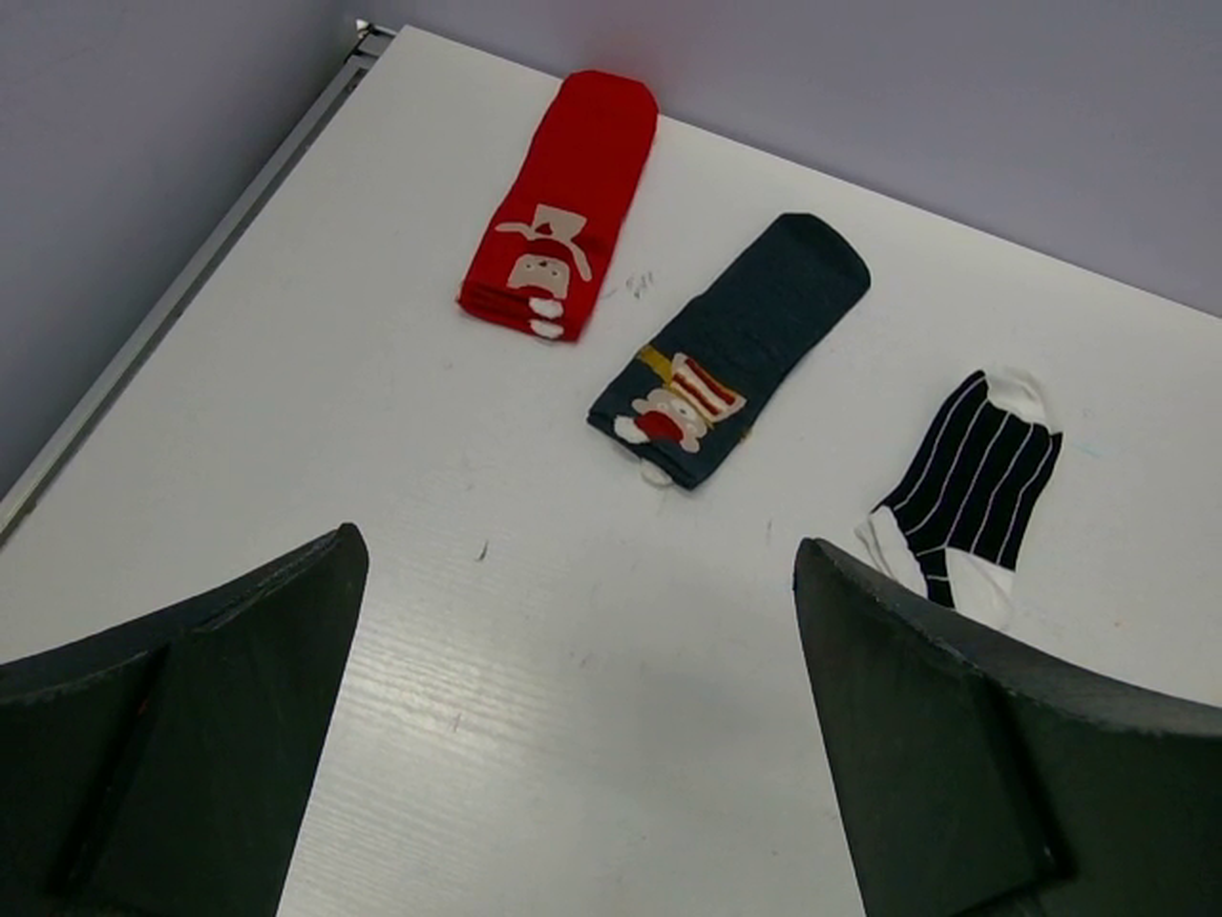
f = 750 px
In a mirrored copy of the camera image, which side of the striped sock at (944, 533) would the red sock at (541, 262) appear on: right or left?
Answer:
right
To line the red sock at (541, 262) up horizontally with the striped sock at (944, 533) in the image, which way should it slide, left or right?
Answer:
right
